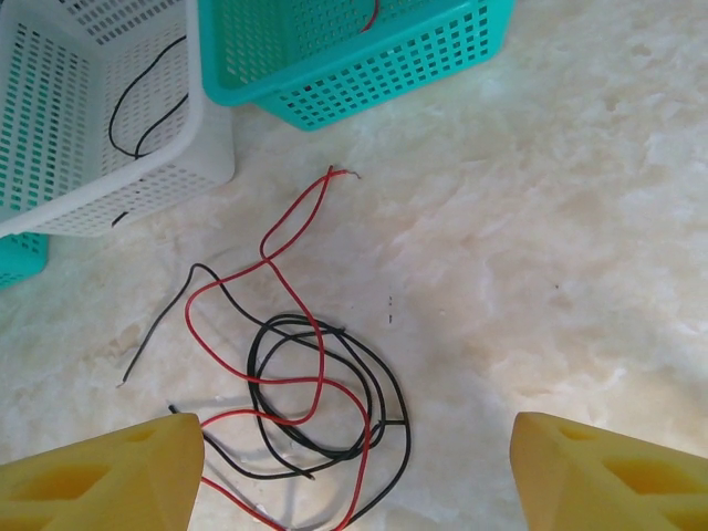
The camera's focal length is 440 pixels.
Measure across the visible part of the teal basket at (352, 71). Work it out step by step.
Actual size ≈ 22.3 cm
Edges: (202, 65), (475, 65)
Size in pixels = 475 - 202 = 273 px
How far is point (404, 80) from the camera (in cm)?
36.1
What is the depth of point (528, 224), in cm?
32.1
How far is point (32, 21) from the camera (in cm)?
51.3
